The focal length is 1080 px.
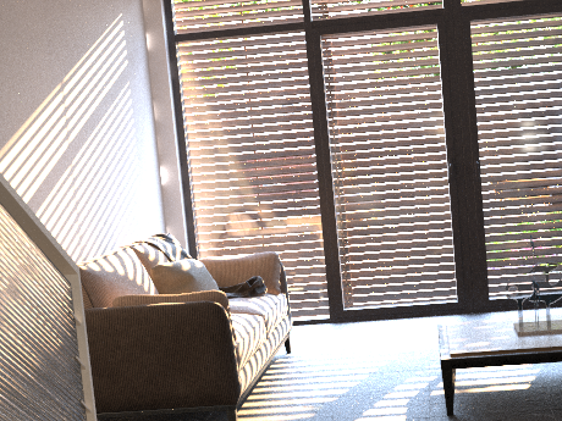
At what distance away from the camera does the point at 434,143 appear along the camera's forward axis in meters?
8.66

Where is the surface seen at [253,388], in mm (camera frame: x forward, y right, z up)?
(6479, -165, -1075)

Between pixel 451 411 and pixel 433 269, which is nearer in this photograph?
pixel 451 411

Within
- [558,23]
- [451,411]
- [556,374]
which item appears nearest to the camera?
[451,411]

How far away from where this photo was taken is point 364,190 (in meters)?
8.75

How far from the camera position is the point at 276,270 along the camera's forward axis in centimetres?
736

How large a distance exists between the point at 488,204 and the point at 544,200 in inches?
17.6

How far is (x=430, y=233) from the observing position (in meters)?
8.70

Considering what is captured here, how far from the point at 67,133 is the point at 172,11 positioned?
2.51 meters

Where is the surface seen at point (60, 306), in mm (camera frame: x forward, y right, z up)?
(3428, -692, -305)

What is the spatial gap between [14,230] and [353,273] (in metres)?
5.87

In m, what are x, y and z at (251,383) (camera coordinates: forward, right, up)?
(5.89, -0.16, -0.95)

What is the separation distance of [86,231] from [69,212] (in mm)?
308

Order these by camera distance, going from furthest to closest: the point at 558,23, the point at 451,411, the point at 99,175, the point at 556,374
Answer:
the point at 558,23
the point at 99,175
the point at 556,374
the point at 451,411

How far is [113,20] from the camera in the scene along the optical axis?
784cm

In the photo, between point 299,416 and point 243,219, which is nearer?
point 299,416

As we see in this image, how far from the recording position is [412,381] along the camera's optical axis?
6.26 metres

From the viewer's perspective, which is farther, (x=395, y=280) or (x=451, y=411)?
(x=395, y=280)

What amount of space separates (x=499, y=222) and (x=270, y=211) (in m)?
1.85

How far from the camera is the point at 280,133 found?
882cm

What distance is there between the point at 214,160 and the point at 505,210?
94.0 inches

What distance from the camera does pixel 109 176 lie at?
738cm

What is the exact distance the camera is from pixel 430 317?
337 inches
